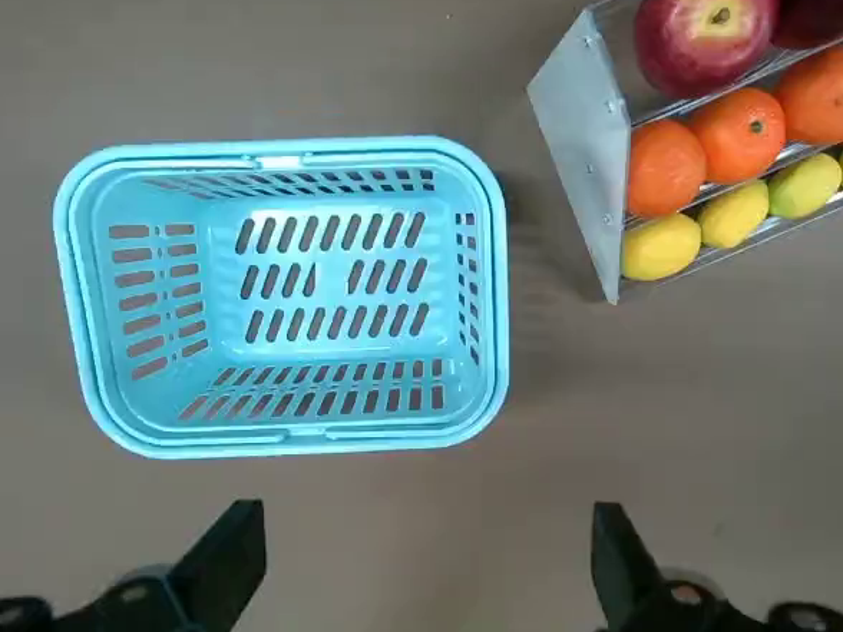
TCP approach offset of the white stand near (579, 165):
36.1cm
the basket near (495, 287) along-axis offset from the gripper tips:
26.9cm
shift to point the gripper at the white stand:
10.7cm to the right, 15.3cm up
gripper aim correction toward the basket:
2.9cm to the right, 4.9cm up
